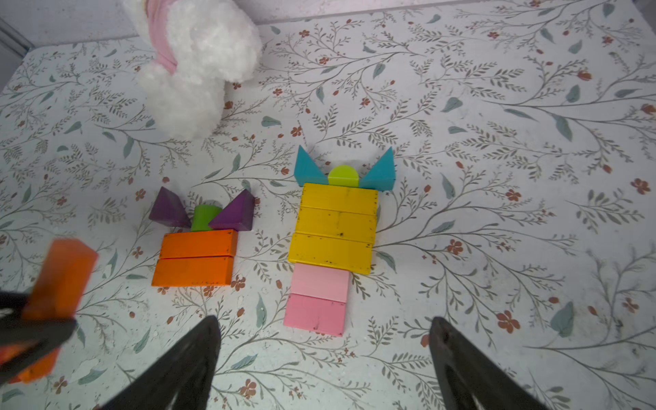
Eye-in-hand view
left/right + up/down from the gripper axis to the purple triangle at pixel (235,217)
0.105 m left / 0.045 m down
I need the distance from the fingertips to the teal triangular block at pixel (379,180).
0.191 m
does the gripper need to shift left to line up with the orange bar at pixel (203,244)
yes
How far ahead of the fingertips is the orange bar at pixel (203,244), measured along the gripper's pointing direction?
0.160 m
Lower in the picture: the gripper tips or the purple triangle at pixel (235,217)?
the gripper tips
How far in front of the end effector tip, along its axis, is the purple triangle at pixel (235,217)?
0.165 m
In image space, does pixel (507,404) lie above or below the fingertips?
below
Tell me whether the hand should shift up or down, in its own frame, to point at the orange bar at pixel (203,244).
down
